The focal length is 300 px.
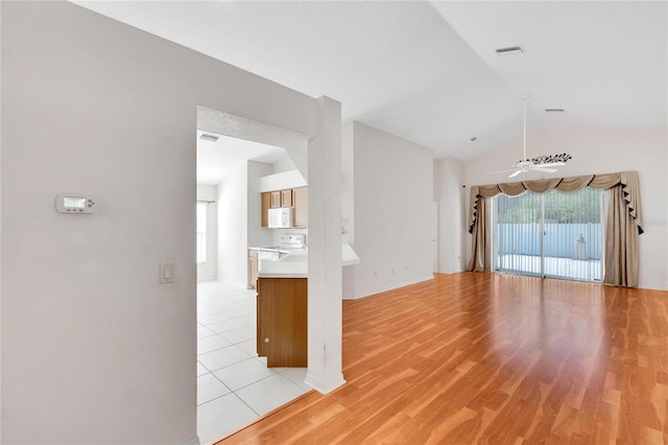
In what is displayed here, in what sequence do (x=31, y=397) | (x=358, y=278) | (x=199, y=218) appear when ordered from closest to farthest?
1. (x=31, y=397)
2. (x=358, y=278)
3. (x=199, y=218)

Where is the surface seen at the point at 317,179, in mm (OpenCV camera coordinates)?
(-138, -369, 2531)

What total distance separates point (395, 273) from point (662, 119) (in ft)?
18.3

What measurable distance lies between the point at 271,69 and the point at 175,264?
9.18ft

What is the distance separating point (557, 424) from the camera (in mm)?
2049

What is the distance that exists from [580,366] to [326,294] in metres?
2.62

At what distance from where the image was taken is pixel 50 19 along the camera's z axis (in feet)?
4.44

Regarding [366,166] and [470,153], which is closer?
[366,166]

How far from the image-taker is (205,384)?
2.60 meters

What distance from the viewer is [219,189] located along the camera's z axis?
7.97 metres

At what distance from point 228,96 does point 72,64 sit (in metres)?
0.76

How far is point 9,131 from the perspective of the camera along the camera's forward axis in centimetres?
127

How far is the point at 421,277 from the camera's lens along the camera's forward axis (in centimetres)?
705

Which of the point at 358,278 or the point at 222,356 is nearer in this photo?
the point at 222,356

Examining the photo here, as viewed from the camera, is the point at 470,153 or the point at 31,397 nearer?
the point at 31,397

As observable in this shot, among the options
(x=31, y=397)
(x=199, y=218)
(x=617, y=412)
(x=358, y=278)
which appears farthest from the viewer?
(x=199, y=218)

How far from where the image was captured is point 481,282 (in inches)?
273

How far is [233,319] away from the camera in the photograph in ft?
14.6

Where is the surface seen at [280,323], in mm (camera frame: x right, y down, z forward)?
(-526, 986, 2912)

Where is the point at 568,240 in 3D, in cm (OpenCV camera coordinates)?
(557, 43, 707)

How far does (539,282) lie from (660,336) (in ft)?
11.0

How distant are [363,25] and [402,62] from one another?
3.21 ft

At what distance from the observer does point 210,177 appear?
291 inches
